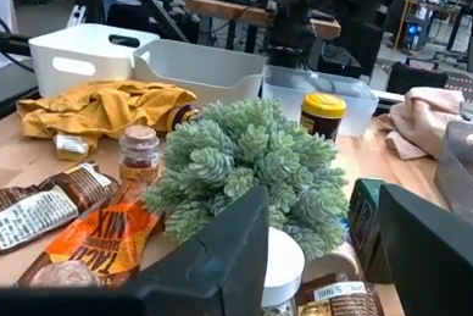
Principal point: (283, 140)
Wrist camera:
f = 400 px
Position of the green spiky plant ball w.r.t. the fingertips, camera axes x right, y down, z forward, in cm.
(-3.8, -1.1, 15.5)
